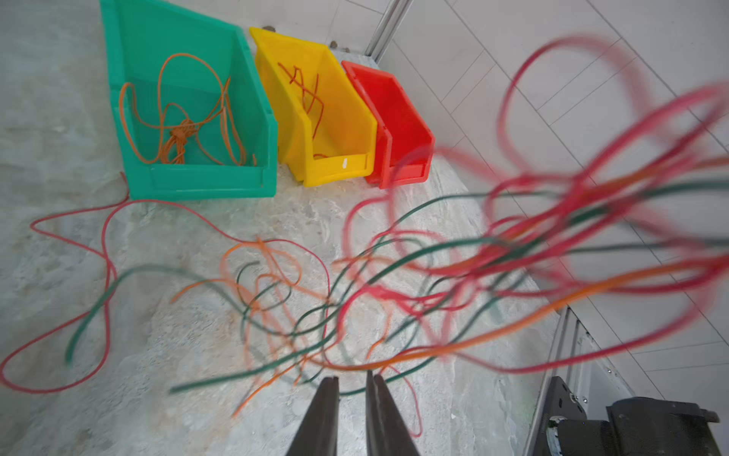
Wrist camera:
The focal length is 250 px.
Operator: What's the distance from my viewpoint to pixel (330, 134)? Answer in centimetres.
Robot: roughly 39.5 cm
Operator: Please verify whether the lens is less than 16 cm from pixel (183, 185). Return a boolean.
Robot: false
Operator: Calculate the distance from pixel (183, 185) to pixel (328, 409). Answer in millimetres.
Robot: roughly 220 mm
